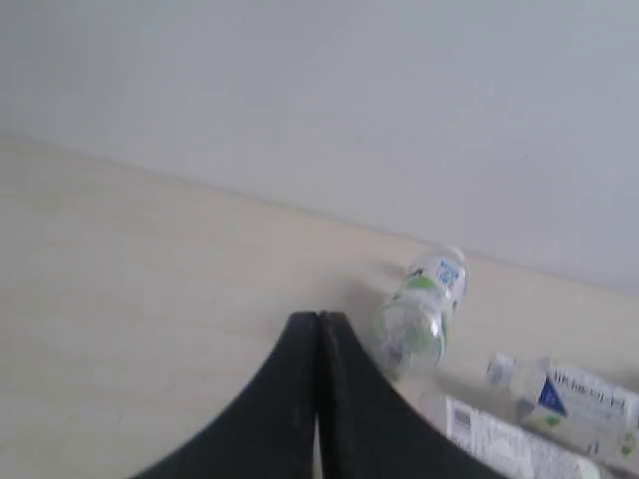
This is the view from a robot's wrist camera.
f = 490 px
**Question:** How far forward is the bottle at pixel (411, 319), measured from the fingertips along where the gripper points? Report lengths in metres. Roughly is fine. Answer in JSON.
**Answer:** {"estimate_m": 0.27}

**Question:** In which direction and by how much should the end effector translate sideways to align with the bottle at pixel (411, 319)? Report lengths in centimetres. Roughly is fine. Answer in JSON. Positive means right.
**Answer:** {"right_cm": 8}

